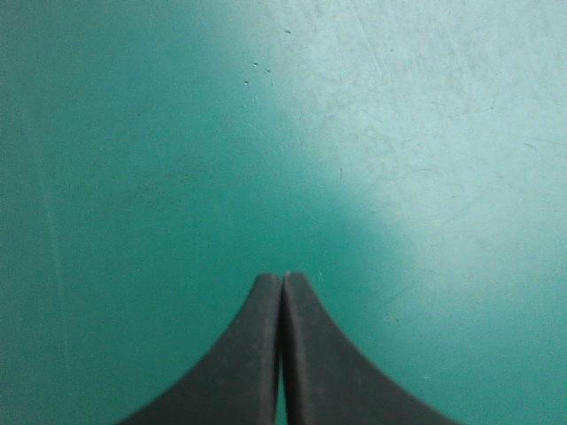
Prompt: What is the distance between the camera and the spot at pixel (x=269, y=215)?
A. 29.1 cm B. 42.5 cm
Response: A

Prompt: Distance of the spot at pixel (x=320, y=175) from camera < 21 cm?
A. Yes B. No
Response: B

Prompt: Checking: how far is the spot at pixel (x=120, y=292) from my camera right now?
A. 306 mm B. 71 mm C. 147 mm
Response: A

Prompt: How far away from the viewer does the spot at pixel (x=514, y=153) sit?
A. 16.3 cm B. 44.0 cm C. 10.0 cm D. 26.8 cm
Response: D

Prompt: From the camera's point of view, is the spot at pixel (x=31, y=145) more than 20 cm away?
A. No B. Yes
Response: B

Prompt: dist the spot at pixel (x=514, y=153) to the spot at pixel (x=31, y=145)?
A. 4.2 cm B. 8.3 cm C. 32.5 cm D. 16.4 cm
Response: C

